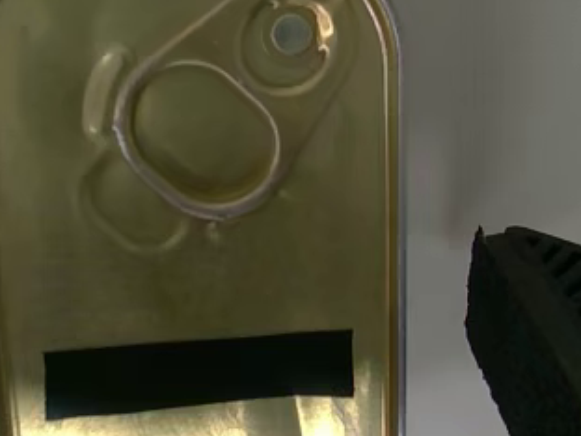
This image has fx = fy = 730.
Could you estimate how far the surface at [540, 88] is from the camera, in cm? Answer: 14.7 centimetres.
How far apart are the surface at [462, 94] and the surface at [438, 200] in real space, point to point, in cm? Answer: 2.2 centimetres.
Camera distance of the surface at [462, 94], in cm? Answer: 14.5 centimetres.
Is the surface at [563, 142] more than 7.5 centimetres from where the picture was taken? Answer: Yes.
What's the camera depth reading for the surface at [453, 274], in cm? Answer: 15.3 centimetres.
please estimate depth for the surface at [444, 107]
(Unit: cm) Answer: 14.6 centimetres.
